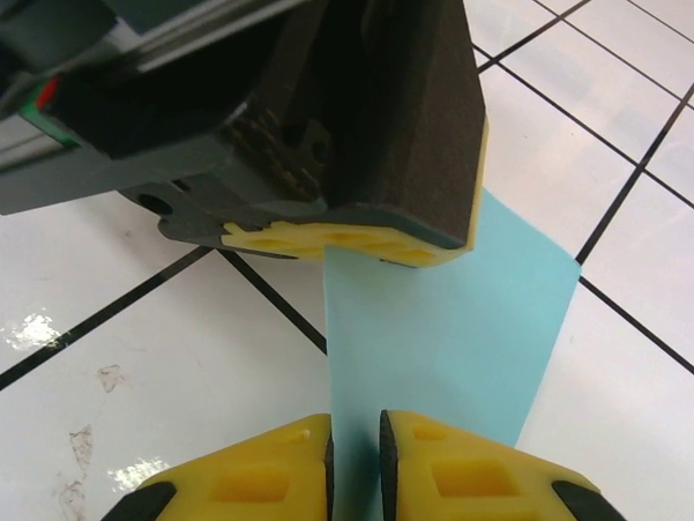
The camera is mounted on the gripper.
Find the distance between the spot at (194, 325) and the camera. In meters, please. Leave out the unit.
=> 0.136
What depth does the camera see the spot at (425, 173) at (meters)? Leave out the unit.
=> 0.072
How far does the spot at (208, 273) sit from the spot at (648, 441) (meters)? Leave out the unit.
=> 0.158
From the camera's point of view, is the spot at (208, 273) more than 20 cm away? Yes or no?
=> no
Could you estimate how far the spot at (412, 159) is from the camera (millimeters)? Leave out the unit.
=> 68
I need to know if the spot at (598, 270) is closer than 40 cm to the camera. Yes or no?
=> yes
